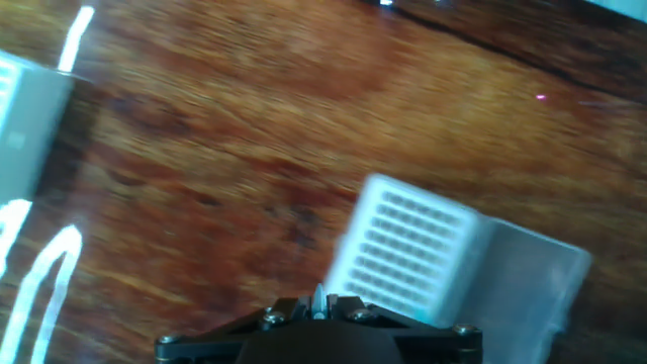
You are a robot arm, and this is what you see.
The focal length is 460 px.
Operator: Estimate the camera's range to the spot at pixel 338,253. In cm, please. Just the number.
Robot: 40.0
Operator: depth of the spot at pixel 570,142
In cm, please. Just the number.
Robot: 38.8
Operator: How far apart, point to point, are the spot at pixel 266,257 and the spot at pixel 532,300, in cm? Just the number.
Robot: 23.1
